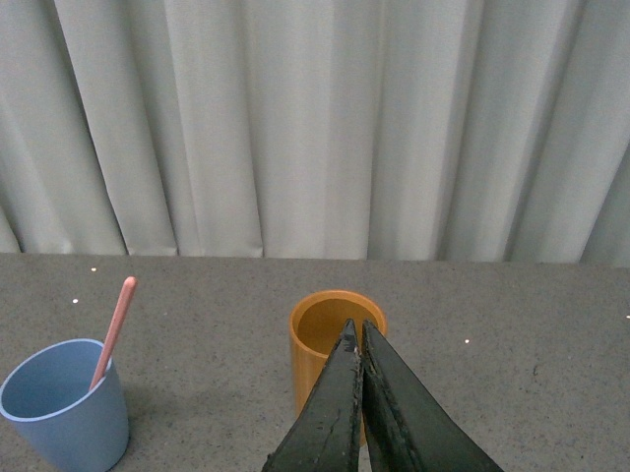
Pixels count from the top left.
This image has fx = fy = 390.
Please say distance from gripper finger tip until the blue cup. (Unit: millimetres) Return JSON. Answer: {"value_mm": 296}
